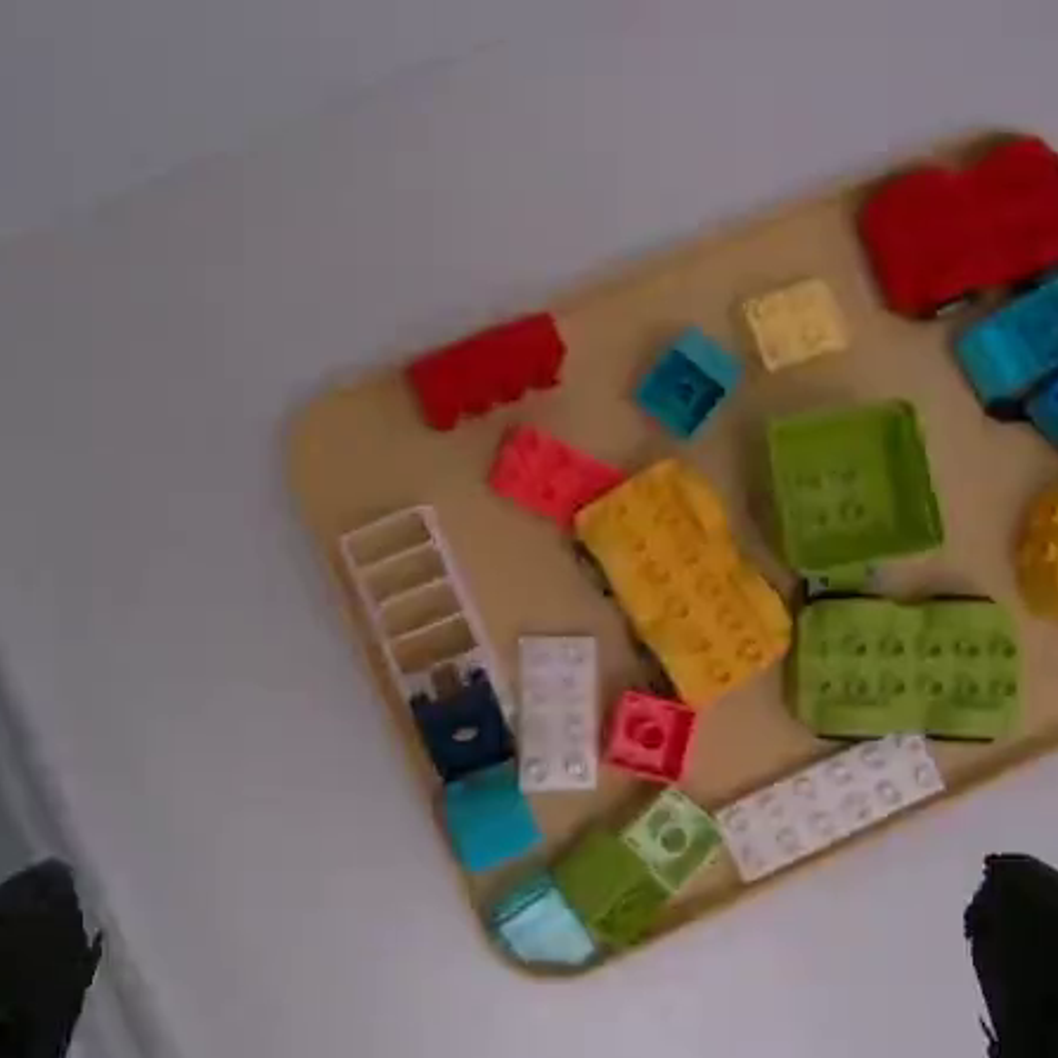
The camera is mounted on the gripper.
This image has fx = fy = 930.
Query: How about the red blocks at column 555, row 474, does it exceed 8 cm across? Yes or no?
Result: No.
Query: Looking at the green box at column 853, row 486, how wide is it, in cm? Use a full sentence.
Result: A grasp on the green box at column 853, row 486 requires a jaw opening of about 6.5 cm.
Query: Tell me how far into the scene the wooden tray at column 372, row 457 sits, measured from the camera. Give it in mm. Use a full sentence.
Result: Looking through the camera, the wooden tray at column 372, row 457 is about 402 mm away.
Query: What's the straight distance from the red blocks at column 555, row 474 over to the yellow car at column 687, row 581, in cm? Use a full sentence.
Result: Measured in 3D, the distance from the red blocks at column 555, row 474 to the yellow car at column 687, row 581 is 7.2 cm.
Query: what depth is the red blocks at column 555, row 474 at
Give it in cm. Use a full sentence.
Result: The depth of the red blocks at column 555, row 474 is 39.6 cm.
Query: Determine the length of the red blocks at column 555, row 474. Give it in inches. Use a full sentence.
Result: Along its longest axis, the red blocks at column 555, row 474 measures 1.8 in.
